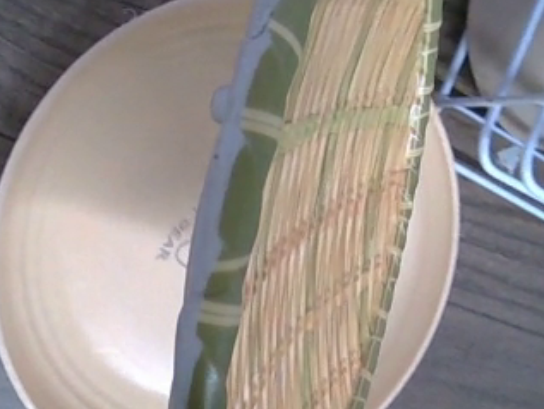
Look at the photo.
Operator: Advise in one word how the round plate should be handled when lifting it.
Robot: carefully
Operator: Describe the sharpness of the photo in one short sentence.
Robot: The photo is somewhat soft and low in resolution.
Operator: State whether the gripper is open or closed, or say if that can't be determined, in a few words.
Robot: can't tell from this view
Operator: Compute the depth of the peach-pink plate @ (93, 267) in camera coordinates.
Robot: 25.4 centimetres
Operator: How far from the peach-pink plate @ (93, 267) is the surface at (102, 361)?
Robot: 4.0 centimetres
